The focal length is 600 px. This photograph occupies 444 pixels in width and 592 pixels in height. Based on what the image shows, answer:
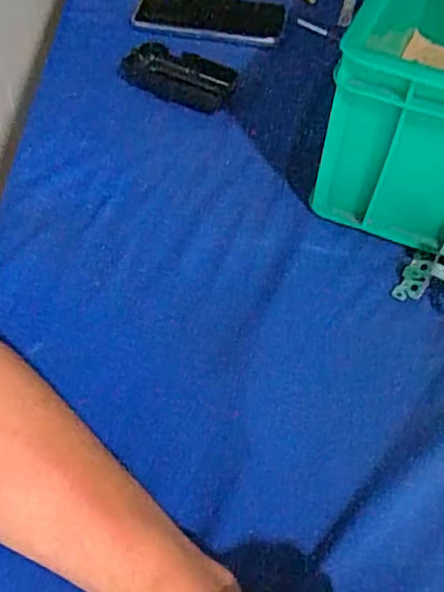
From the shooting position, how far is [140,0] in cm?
72.7

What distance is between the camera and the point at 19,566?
1.243 ft

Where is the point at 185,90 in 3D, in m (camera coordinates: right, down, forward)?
(-0.039, -0.198, 0.604)

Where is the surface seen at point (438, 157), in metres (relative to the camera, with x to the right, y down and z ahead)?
(0.147, -0.093, 0.438)

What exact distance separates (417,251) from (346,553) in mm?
249

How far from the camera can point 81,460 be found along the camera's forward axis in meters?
0.317

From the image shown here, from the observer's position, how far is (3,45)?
998 millimetres

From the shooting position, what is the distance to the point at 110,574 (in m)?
0.287

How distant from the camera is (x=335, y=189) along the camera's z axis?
493 mm

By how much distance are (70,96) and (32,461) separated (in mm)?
405

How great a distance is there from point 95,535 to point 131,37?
1.728ft

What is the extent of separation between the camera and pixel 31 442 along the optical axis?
0.314 meters

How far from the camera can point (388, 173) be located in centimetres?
46.2

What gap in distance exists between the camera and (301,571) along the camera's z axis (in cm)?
33.9

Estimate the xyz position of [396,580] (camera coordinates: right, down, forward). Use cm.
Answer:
(9.7, 16.2, 33.9)
